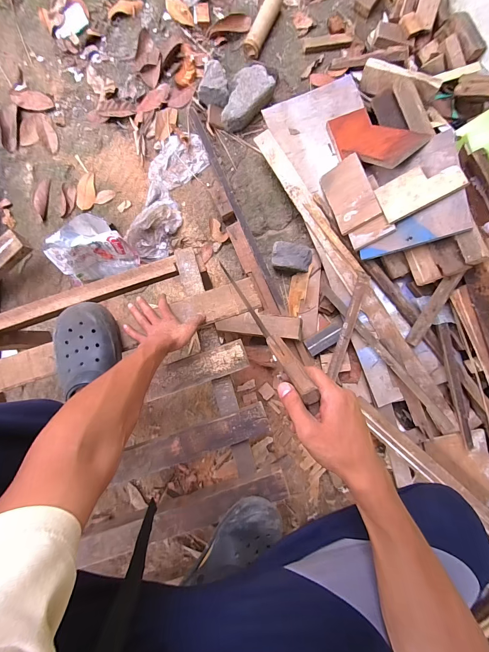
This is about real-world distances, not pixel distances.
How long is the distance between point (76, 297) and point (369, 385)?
81.6 cm

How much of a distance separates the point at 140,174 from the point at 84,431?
883 mm

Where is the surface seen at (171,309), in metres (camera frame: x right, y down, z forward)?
(-0.147, -0.034, 0.595)

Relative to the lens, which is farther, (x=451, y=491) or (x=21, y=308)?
(x=21, y=308)

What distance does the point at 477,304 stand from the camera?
76.8 centimetres

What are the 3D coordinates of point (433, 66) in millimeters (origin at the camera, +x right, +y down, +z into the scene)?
(539, -740, 851)

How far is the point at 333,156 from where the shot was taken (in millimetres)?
853

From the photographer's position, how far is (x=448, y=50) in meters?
0.817

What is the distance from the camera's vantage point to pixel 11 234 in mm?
795

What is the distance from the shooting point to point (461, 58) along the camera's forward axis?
2.661 ft

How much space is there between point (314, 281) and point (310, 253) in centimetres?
8.9

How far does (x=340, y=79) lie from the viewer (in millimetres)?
855

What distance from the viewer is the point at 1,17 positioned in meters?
0.899

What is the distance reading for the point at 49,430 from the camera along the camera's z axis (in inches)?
10.40

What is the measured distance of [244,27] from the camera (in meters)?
0.902

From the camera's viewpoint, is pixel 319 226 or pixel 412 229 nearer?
pixel 412 229

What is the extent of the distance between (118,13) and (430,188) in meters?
1.054

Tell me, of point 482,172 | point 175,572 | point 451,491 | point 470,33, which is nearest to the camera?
point 451,491

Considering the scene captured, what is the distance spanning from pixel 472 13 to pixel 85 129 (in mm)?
1150

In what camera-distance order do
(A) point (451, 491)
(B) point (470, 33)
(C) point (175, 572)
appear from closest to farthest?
1. (A) point (451, 491)
2. (C) point (175, 572)
3. (B) point (470, 33)

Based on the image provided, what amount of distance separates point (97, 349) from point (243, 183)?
0.686 m

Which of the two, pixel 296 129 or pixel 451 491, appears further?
pixel 296 129

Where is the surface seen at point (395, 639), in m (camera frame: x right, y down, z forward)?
(0.152, 0.314, 0.290)
